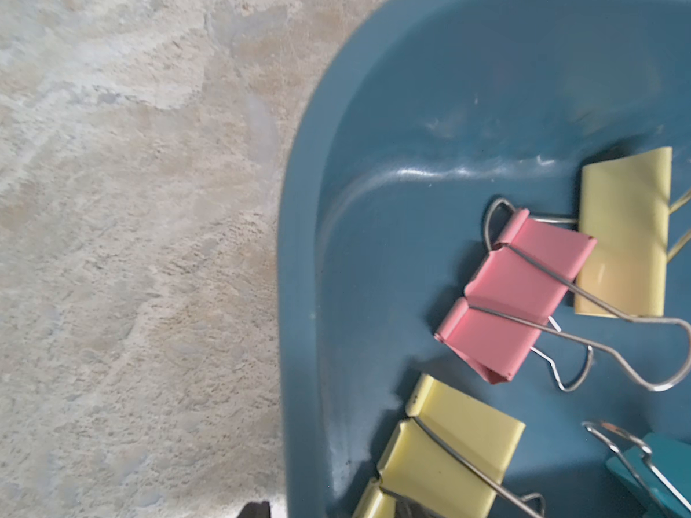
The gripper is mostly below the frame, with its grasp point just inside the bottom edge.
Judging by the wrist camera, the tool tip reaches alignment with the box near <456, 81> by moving up.
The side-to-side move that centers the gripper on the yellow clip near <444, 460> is 3.1 cm to the right.
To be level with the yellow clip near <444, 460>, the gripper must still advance 2.1 cm.
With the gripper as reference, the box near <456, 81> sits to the right.
